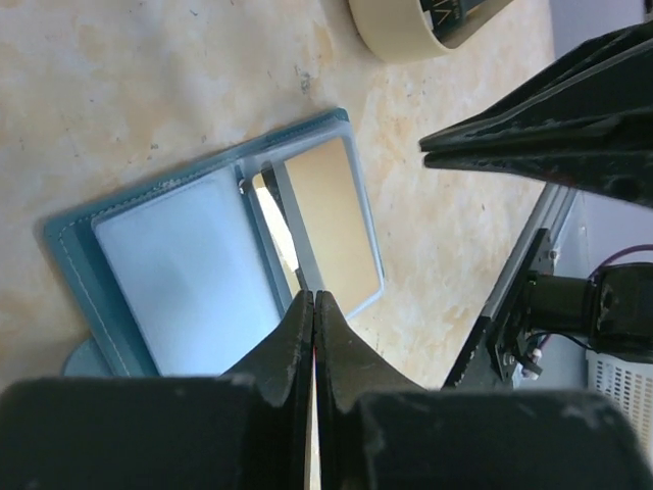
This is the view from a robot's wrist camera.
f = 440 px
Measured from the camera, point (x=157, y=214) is 0.155 m away.
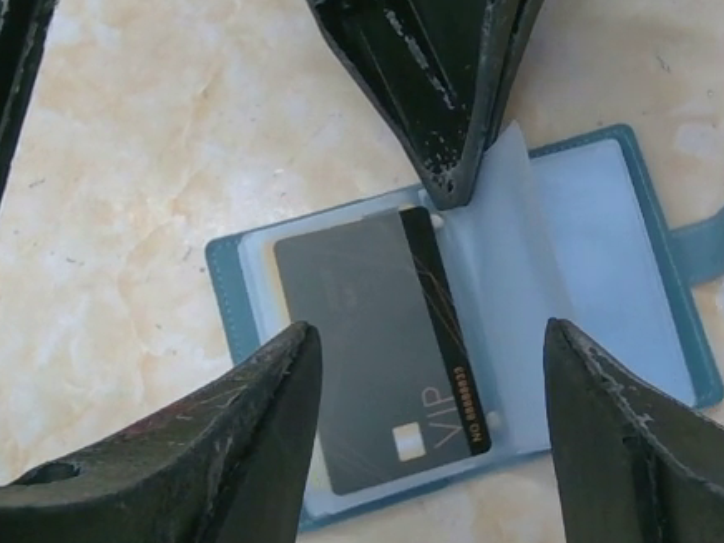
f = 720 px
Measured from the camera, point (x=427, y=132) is 0.231 m away.
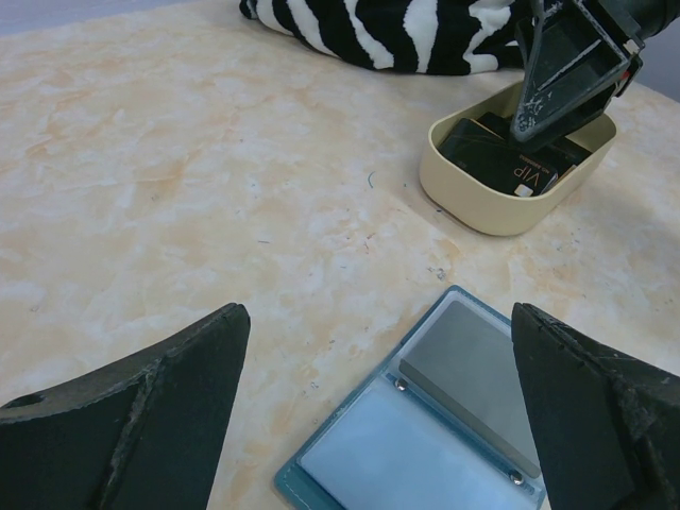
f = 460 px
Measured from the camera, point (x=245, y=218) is 0.317 m away.
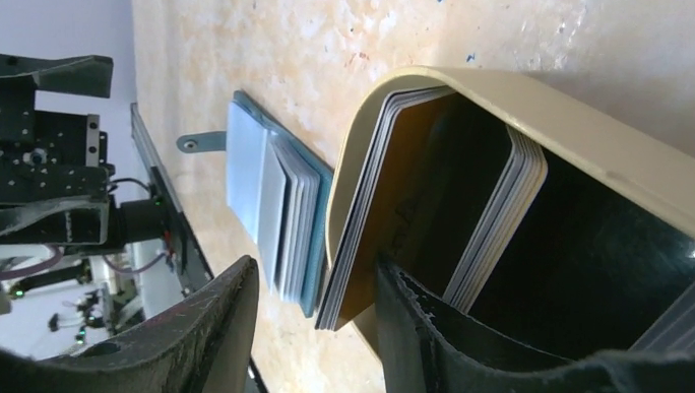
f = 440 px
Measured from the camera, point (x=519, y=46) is 0.143 m away.
